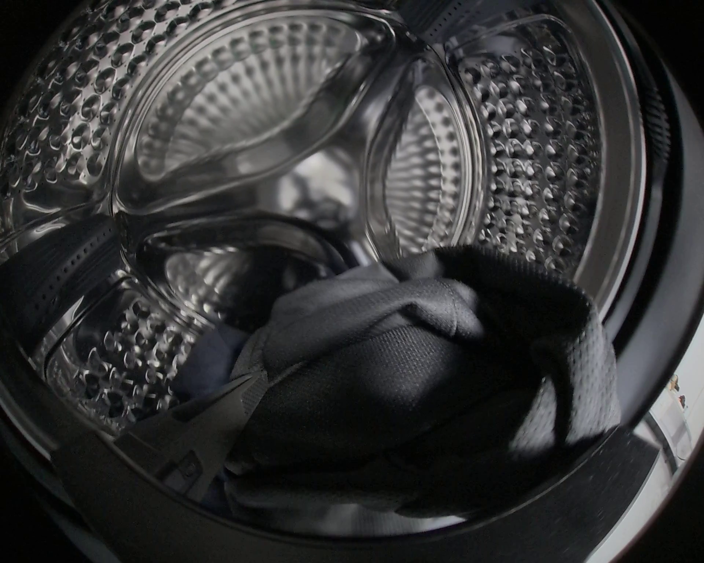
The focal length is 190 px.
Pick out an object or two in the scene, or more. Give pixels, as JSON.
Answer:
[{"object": "steel drum", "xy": [241, 109]}, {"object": "garment", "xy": [411, 365]}]

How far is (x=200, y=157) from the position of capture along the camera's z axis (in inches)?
5.49

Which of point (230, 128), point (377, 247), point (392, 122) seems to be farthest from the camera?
point (377, 247)

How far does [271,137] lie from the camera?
0.14 meters

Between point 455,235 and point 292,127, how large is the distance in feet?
0.90

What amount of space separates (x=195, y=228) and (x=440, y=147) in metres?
0.33

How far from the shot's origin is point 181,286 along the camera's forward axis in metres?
0.20

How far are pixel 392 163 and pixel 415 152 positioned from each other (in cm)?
4.3

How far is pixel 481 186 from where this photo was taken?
0.767ft

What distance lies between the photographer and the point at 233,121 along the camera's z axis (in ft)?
0.45

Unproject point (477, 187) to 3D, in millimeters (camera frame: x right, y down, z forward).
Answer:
(190, -141, 237)

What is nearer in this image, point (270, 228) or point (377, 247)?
point (270, 228)

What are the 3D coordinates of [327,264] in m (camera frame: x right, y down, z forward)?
(-0.029, -0.021, 0.235)

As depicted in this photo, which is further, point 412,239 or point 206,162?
point 412,239

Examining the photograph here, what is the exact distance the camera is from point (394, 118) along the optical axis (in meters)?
0.17

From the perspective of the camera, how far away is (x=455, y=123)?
20.5 centimetres

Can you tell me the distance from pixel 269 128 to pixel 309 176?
6.3 cm

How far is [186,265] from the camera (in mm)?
196
